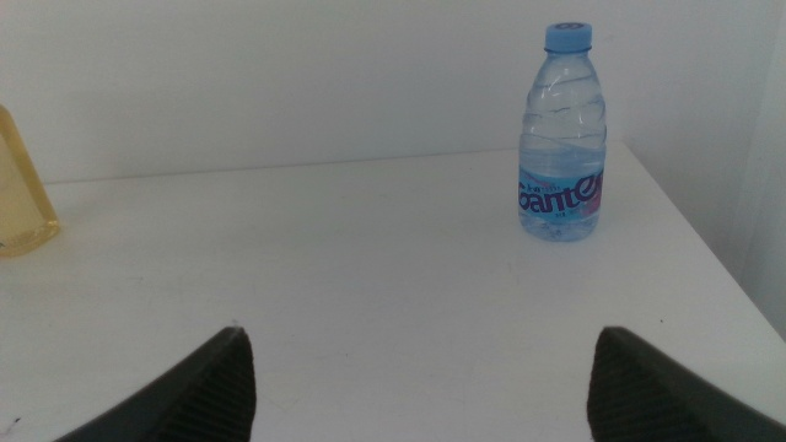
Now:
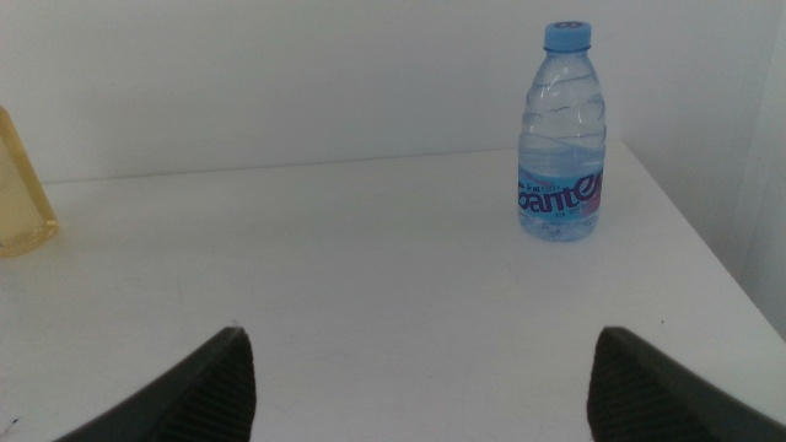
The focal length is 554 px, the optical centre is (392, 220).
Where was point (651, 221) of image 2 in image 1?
[651, 221]
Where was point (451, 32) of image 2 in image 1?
[452, 33]
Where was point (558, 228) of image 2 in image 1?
[558, 229]
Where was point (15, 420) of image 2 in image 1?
[17, 419]
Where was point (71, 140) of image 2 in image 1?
[73, 140]
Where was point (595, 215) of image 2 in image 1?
[595, 215]
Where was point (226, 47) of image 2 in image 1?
[227, 47]
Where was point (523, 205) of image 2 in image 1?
[524, 205]
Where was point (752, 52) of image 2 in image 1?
[752, 52]
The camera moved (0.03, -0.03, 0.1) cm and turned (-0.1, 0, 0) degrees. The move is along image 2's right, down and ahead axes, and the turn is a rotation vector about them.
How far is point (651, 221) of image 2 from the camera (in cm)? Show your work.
Match in image 1: (651, 221)
Lens distortion: small
Without the rotation = (651, 221) rotated by (0.1, 0, 0) degrees = (651, 220)
Parallax in y = 220 − 221 = -1 px, too small to triangulate
Depth ≈ 47.3 cm
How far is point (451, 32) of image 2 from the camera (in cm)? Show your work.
Match in image 1: (452, 33)
Lens distortion: small
Without the rotation = (452, 33) rotated by (0.1, 0, 0) degrees = (452, 32)
Parallax in x = 452 − 451 = 1 px, too small to triangulate
Depth ≈ 55.9 cm
